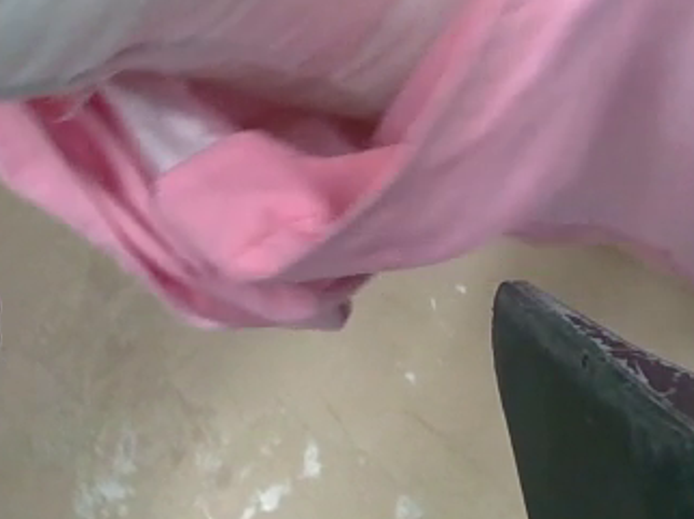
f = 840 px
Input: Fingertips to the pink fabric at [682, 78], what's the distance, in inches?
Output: 6.4 inches
